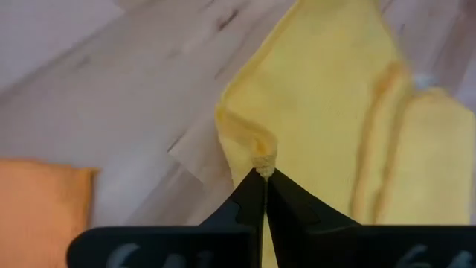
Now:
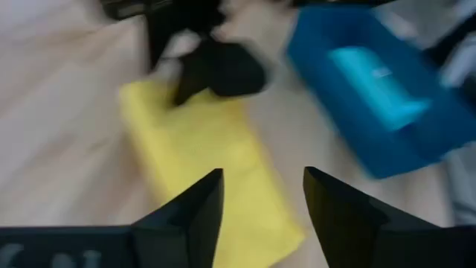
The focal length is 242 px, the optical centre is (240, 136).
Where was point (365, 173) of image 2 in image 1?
out of view
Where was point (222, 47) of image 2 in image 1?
moved
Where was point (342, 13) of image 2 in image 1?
out of view
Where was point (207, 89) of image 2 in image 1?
moved
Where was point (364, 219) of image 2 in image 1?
on the gripper
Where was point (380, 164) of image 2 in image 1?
out of view
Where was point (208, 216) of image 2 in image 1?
on the gripper
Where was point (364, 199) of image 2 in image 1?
on the gripper
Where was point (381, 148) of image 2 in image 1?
out of view
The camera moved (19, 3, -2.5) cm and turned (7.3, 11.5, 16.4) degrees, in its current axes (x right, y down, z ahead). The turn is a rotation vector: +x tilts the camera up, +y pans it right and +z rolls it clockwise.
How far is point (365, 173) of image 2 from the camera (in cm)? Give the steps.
Match in image 1: out of view, so can't triangulate
Depth by eye ≈ 30.5 cm
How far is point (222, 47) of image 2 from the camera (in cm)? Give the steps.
Match in image 1: it moved, so can't triangulate
Depth by eye ≈ 18.3 cm
